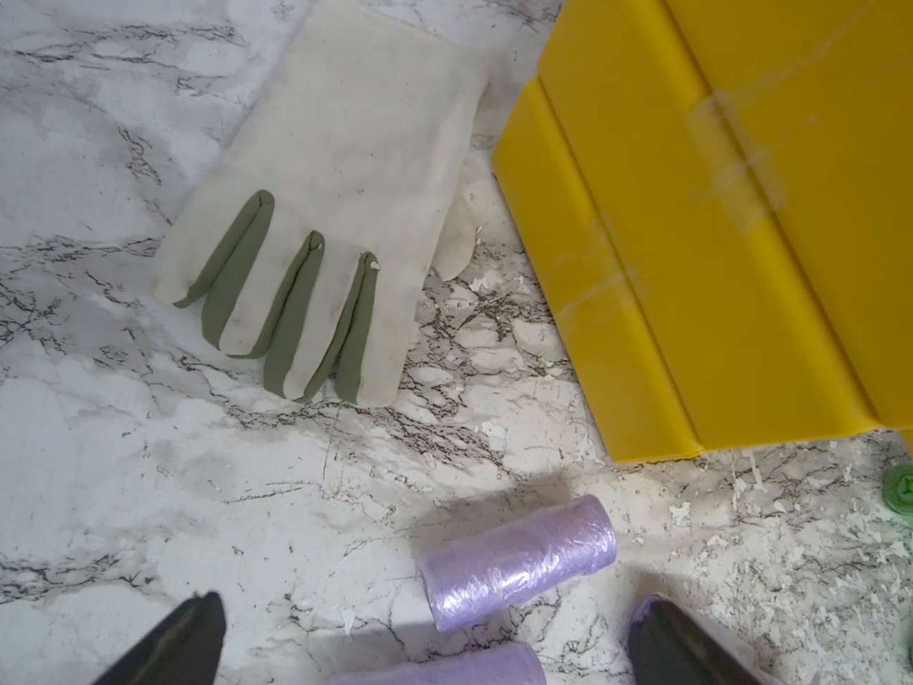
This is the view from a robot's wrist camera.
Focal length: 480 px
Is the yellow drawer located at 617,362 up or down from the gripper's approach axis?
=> down
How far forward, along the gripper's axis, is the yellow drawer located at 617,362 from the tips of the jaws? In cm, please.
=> roughly 16 cm
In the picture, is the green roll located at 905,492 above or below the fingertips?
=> above
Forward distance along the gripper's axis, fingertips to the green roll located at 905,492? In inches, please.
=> roughly 7 in
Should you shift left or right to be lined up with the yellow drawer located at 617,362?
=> right
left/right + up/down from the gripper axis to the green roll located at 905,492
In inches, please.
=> right 12 in and down 5 in
